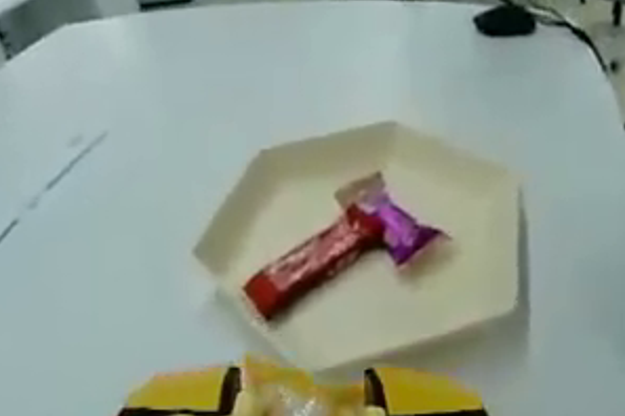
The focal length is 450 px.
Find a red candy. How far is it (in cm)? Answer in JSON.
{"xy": [325, 255], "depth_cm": 27.4}
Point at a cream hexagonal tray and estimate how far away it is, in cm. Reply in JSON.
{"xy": [375, 312], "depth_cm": 25.1}
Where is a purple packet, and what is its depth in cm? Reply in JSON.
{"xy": [409, 238], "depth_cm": 27.0}
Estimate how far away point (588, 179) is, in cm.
31.1
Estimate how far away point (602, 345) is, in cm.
20.2
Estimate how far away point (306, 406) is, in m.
0.117
